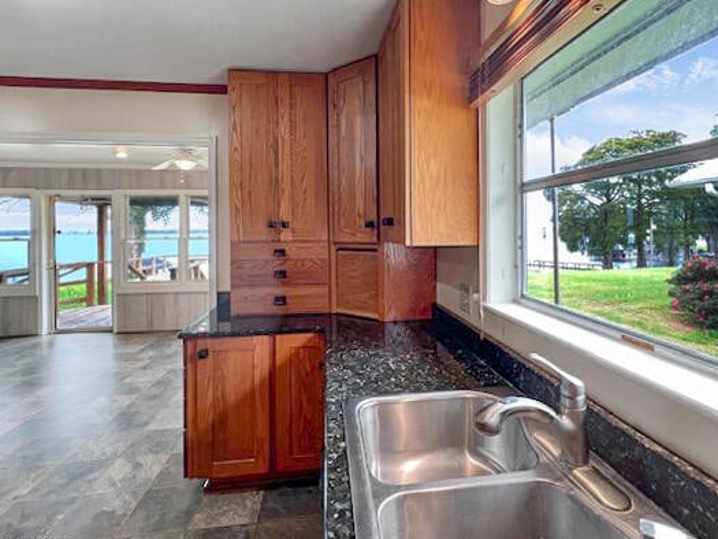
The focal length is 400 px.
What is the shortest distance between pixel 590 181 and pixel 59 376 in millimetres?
4633

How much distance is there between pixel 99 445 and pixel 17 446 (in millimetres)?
503

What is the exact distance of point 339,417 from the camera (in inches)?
45.8

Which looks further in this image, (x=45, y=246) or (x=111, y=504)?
(x=45, y=246)

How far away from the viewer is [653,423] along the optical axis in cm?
82

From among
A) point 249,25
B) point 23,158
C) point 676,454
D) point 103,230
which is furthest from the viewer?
point 103,230

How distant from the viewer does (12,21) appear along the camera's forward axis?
5.86ft

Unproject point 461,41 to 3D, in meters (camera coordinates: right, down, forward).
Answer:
(0.41, -0.90, 1.52)

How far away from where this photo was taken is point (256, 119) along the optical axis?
7.59 feet

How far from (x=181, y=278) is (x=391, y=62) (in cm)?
474

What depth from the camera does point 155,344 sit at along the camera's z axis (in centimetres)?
503

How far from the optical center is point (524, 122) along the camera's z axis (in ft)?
4.94

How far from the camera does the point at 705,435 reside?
0.71m

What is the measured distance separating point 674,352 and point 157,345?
5183 millimetres

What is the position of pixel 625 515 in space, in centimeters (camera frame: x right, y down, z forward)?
(50, 46, 75)

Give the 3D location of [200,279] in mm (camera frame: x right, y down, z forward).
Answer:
(-2178, 127, 5604)

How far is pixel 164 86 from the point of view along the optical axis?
8.31 feet

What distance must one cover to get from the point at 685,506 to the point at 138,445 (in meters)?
2.83

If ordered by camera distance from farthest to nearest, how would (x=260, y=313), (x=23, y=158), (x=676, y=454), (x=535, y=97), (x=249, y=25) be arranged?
1. (x=23, y=158)
2. (x=260, y=313)
3. (x=249, y=25)
4. (x=535, y=97)
5. (x=676, y=454)

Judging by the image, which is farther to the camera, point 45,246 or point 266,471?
point 45,246

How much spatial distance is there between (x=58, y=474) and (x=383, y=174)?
7.98ft

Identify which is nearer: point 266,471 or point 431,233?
point 431,233

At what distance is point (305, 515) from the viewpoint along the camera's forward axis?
193cm
